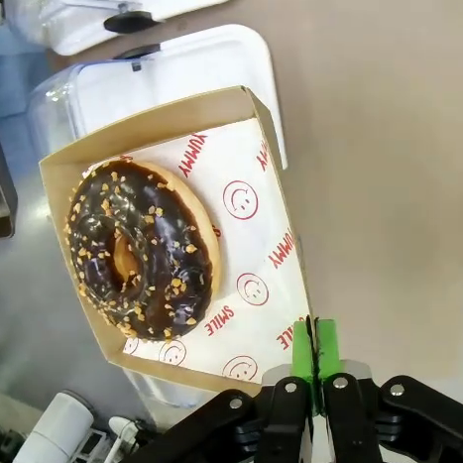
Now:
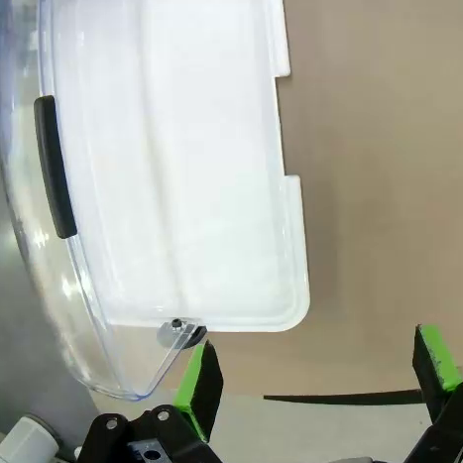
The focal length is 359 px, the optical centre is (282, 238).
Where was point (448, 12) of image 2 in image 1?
[425, 96]
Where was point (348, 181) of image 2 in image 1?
[337, 240]
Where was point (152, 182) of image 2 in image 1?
hidden
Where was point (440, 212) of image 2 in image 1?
[411, 260]
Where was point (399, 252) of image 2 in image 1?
[378, 288]
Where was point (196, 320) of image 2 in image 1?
hidden
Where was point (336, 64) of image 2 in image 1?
[326, 151]
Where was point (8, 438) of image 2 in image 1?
[46, 414]
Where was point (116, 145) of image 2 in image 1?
hidden
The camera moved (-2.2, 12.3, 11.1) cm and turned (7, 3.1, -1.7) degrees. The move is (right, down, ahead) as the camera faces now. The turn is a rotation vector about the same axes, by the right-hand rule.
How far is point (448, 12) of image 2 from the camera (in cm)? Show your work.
Same point in image 1: (425, 96)
Lens distortion: too large to triangulate
Estimated depth ~ 29.7 cm
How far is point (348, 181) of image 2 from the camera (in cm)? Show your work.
Same point in image 1: (337, 240)
Lens distortion: small
With the camera's turn undone = (337, 240) rotated by (-7, -3.1, 1.7) degrees = (317, 285)
Parallax in y = 285 - 181 = 104 px
Pixels from centre = 285 - 238 = 47 px
Depth = (focal length * move down - pixels from centre * move ahead) / parallax = (359 * 12.3 - 47 * 11.1) / 104 = (4415.7 - 521.7) / 104 = 3894 / 104 = 37.4 cm
